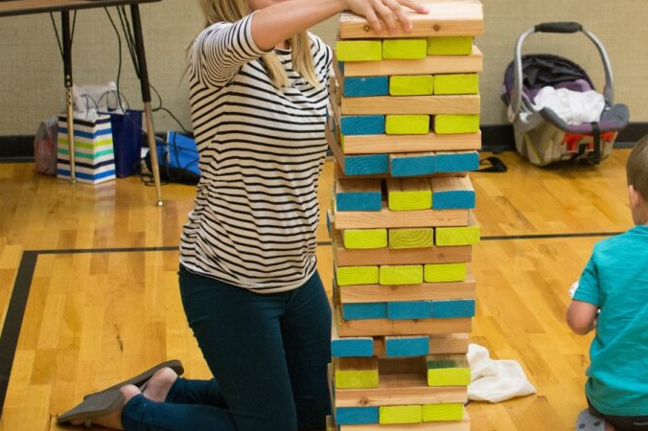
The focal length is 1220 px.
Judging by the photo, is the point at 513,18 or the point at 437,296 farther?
the point at 513,18

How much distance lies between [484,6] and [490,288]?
1.92 meters

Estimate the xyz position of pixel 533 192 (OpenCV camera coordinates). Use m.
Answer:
(0.85, -0.09, 4.93)

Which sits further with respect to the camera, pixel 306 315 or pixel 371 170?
pixel 306 315

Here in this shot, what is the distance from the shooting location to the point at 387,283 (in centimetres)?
239

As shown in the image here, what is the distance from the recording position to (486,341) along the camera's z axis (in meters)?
3.50

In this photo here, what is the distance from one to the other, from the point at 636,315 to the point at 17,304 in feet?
6.42

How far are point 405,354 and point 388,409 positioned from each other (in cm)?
13

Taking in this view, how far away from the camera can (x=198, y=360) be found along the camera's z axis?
340 cm

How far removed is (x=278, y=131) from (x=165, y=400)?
2.85 feet

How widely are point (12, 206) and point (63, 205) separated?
0.19 m

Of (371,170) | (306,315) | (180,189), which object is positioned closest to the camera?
(371,170)

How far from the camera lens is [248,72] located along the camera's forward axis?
251 cm

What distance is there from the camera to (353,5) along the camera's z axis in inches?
84.8

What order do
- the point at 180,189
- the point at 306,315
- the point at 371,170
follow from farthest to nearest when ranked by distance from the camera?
the point at 180,189 → the point at 306,315 → the point at 371,170

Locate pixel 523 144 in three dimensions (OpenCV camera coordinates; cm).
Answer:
(88, -31, 535)

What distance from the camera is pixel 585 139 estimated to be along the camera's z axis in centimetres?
510

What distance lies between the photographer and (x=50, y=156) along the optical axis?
5161 mm

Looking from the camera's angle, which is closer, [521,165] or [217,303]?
[217,303]

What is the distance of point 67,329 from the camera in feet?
11.8

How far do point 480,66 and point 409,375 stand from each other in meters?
0.68

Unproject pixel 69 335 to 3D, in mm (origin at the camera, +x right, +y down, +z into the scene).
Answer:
(-738, 349, 3556)

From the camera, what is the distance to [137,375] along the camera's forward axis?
3.20m
